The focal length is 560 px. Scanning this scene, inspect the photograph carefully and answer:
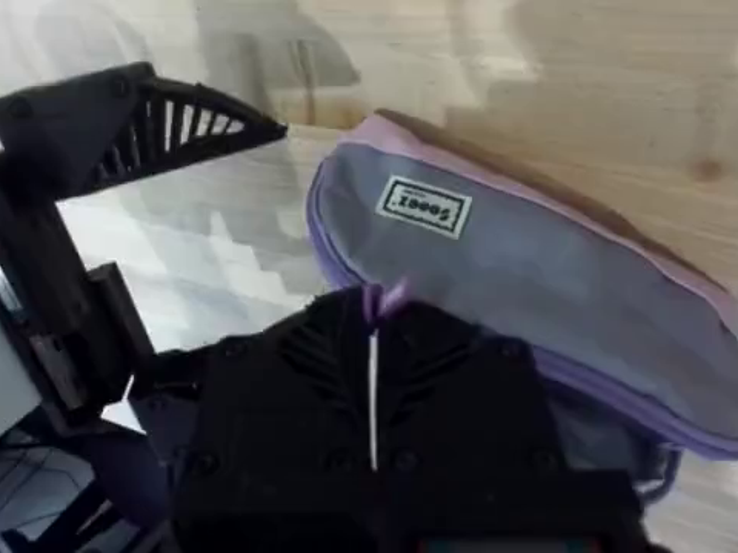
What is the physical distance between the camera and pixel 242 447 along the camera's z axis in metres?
0.113

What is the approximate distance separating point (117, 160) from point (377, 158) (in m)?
0.114

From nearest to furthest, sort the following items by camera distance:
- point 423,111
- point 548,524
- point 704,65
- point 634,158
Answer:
point 548,524
point 704,65
point 634,158
point 423,111

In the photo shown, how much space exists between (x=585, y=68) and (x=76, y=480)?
7.502ft

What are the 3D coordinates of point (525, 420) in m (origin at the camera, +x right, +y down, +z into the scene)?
(0.033, 0.030, 0.119)

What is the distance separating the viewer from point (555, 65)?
25.1 centimetres

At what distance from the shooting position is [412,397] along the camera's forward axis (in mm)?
129

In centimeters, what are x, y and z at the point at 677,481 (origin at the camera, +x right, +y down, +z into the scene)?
(19.1, 12.7, 35.0)

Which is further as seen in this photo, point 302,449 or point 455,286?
point 455,286

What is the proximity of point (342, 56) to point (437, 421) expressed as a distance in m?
0.223

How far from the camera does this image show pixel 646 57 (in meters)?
0.237

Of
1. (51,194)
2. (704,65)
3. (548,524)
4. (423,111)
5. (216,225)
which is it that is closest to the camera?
(548,524)

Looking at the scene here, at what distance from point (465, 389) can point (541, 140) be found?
181 millimetres

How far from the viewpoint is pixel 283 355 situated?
0.464 ft

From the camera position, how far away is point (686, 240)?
0.270 meters

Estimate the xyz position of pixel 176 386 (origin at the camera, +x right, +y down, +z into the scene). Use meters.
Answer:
(-0.089, 0.051, 0.259)

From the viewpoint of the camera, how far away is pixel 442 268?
0.235 meters

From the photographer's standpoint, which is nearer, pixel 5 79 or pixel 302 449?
pixel 302 449

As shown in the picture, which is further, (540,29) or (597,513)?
(540,29)

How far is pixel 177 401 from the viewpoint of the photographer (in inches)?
10.12

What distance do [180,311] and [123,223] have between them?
0.081 meters

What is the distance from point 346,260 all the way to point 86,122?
0.110 meters

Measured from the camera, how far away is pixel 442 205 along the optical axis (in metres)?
0.249
